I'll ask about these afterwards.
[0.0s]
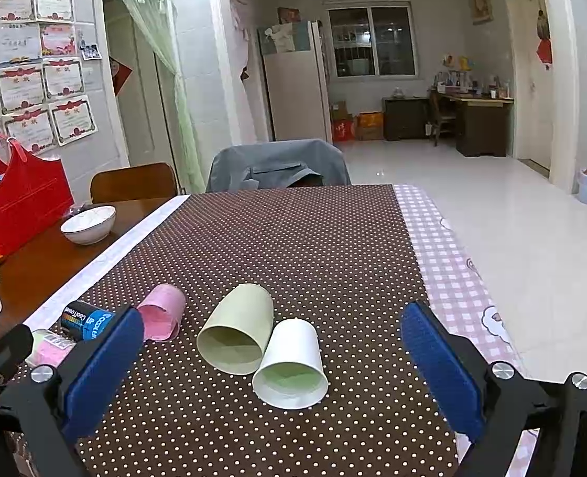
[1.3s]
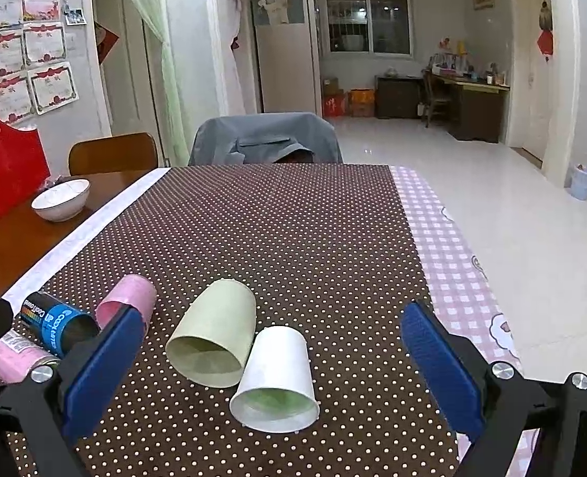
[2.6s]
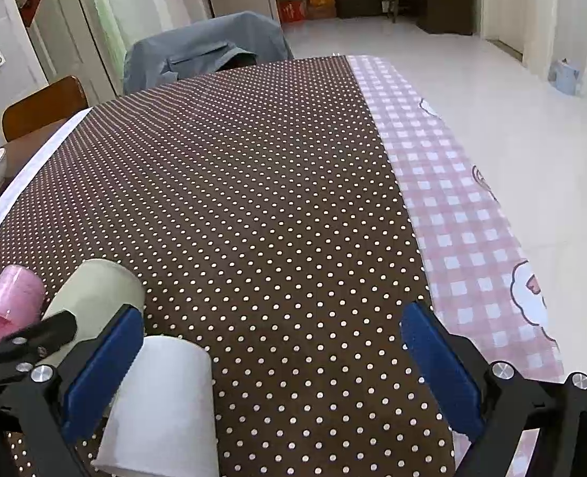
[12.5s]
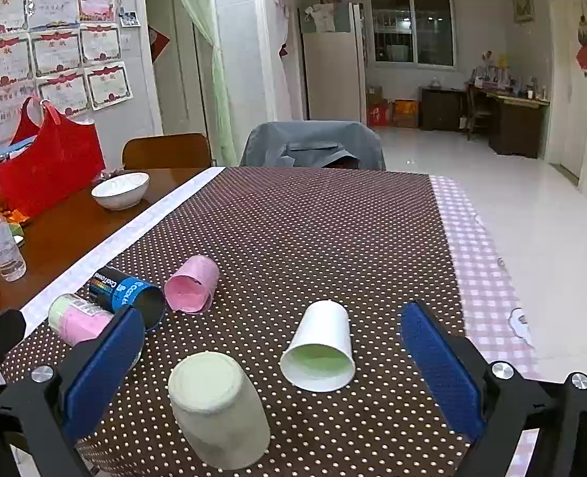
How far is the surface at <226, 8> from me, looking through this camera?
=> 2.0 m
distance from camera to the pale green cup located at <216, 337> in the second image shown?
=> 0.3 m
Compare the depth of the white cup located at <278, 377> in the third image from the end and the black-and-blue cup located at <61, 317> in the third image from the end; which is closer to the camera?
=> the white cup
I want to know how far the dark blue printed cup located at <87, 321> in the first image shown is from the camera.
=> 0.4 m
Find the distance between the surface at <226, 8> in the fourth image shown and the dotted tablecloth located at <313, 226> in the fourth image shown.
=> 2.3 m
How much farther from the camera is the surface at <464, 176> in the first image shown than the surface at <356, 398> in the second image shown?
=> 2.6 m
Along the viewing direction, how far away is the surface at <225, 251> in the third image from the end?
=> 0.5 m
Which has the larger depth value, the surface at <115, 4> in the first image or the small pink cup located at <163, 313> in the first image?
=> the surface at <115, 4> in the first image
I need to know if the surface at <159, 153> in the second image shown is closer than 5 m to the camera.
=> yes
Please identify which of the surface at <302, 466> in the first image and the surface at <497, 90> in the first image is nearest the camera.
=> the surface at <302, 466> in the first image
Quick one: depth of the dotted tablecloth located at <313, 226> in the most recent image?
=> 0.6 m
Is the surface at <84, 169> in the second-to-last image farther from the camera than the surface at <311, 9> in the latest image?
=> no
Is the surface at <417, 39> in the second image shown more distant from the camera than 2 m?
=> yes
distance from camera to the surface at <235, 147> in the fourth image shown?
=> 2.6 m
